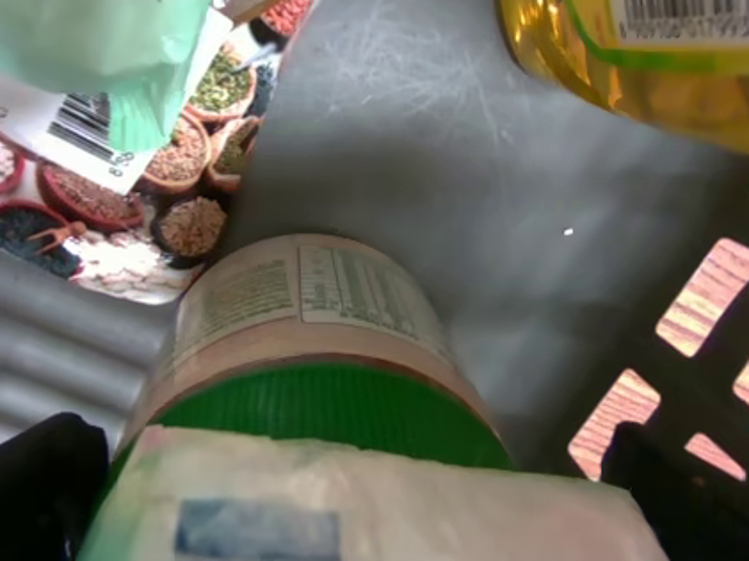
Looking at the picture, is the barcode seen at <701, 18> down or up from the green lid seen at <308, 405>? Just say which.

up

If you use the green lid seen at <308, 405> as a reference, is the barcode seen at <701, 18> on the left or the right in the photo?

right

